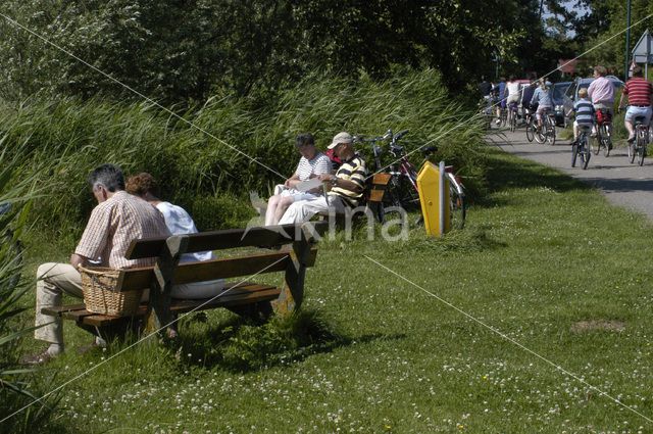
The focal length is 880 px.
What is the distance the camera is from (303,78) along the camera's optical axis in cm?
1501

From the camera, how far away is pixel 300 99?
13867 millimetres

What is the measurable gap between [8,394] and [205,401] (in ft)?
3.78

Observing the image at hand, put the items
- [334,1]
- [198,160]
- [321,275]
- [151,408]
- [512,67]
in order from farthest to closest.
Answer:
1. [512,67]
2. [334,1]
3. [198,160]
4. [321,275]
5. [151,408]

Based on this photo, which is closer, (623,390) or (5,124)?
(623,390)

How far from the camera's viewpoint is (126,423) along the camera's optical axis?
4.39 m

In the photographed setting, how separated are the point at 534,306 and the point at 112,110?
8.31 meters

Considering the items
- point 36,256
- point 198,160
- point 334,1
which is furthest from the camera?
point 334,1

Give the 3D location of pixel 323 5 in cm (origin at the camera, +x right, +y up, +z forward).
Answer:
(-4, 356, 1490)

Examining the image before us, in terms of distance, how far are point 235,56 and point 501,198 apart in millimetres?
6699

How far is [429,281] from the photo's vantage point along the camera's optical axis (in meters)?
7.97

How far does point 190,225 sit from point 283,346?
3.90ft

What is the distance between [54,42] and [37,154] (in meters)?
4.13

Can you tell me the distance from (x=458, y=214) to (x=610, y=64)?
2193 inches

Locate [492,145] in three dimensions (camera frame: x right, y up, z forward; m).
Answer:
(2.81, 1.21, 14.99)

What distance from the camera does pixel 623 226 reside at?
10.5 metres

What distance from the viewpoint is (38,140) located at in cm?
1148

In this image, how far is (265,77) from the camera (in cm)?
1675

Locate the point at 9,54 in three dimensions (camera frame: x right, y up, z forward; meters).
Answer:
(-5.23, 2.68, 14.59)

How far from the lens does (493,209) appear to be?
12.3m

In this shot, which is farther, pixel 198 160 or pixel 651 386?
pixel 198 160

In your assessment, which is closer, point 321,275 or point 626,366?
point 626,366

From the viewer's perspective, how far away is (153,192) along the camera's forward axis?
6.38 m
